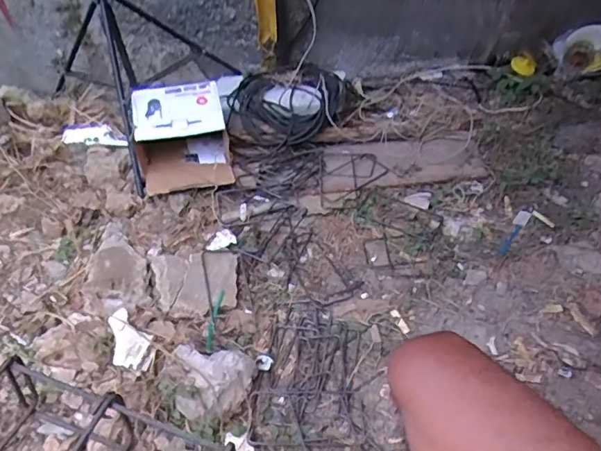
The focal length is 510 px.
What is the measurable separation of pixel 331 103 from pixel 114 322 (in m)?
0.82

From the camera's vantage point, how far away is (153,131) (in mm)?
1224

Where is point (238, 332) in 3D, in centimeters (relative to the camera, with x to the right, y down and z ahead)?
(-12.0, 20.8, 99.3)

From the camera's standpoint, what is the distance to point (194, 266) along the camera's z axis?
3.467 feet

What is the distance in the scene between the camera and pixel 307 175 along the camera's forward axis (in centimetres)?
129.4

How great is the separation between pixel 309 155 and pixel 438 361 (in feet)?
2.95

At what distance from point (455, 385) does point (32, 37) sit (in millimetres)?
1485

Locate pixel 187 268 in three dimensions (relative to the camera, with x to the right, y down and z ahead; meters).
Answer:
(-0.233, 0.088, 1.053)

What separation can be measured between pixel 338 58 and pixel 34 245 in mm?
975

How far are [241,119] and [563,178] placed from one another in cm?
84.9

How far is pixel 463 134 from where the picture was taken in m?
1.41

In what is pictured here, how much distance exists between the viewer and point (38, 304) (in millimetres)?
1003

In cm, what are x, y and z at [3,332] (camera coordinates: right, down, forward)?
(-55.8, 20.1, 96.1)

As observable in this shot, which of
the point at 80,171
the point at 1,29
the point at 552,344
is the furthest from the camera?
the point at 1,29

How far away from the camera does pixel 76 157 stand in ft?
4.41

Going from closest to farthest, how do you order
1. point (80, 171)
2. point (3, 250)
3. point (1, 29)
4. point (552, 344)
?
point (552, 344)
point (3, 250)
point (80, 171)
point (1, 29)

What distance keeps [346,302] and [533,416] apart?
59.5cm

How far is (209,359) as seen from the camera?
902 millimetres

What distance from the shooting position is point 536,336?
3.244ft

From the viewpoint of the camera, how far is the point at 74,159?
1.34 meters

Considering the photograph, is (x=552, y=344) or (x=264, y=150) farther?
(x=264, y=150)

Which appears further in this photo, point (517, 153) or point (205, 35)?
point (205, 35)

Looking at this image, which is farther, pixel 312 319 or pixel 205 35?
pixel 205 35
